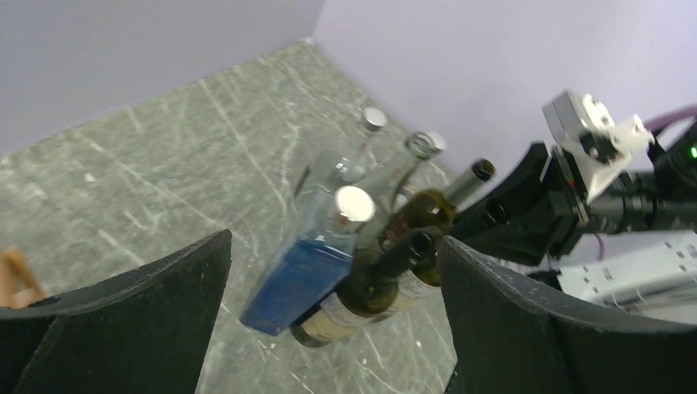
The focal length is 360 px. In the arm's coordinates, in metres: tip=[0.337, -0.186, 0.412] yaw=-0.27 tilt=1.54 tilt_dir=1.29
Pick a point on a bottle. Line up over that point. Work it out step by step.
Bottle: pixel (362, 297)
Going straight down, the gripper lands at: (221, 388)
Error right in the image ~ 0.106 m
Error up in the image ~ 0.067 m
Image right, in the arm's axes = (cos(yaw), sin(yaw)) = (cos(-0.27), sin(-0.27)) = (0.964, -0.267)
Image up, in the arm's axes = (-sin(yaw), cos(yaw)) = (0.267, 0.964)
Move = error right * image right + error up * image up = 0.106 * (0.964, -0.267) + 0.067 * (0.267, 0.964) = (0.120, 0.036) m
New position = tip + move = (0.337, -0.186) + (0.120, 0.036) = (0.457, -0.150) m
Distance to move = sqrt(0.120**2 + 0.036**2) = 0.125 m
Already lined up (within 0.02 m)? 0.125 >= 0.02, so no
